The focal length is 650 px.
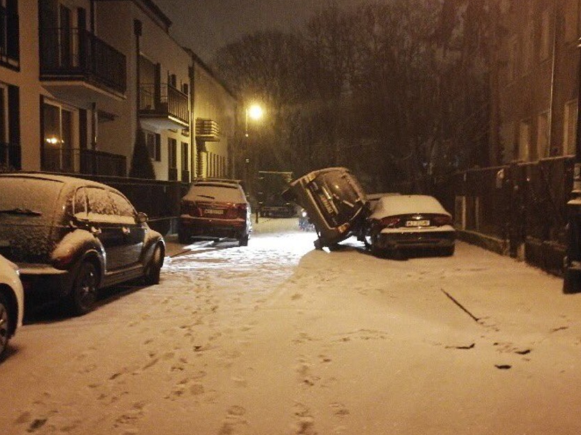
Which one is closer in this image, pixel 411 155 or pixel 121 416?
pixel 121 416

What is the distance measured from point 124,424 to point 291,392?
1.39 meters

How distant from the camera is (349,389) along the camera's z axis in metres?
5.45

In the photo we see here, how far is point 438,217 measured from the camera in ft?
49.4

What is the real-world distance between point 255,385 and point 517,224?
9952 mm

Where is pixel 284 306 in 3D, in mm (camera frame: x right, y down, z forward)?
(-80, 1260, 9203)

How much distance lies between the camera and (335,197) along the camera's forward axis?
17.4 m

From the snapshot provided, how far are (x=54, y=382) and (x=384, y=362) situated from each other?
301 centimetres

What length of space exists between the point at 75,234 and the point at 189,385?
3491 millimetres

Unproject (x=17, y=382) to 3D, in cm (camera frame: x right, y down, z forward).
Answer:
(-233, 142, 555)

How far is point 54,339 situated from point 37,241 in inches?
53.0

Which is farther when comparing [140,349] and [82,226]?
[82,226]

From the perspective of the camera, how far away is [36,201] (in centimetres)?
807

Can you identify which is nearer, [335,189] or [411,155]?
[335,189]

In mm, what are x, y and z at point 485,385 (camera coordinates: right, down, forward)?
(1651, 1427, 5570)

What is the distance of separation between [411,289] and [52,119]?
13.3 meters

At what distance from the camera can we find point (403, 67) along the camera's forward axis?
3450cm

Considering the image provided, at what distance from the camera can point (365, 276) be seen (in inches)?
484

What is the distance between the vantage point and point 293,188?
1819cm

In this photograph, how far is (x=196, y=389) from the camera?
5.43 meters

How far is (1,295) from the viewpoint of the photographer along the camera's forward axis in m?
6.20

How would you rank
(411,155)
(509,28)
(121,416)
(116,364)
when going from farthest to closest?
(411,155) → (509,28) → (116,364) → (121,416)

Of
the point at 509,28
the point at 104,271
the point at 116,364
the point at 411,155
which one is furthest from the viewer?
the point at 411,155
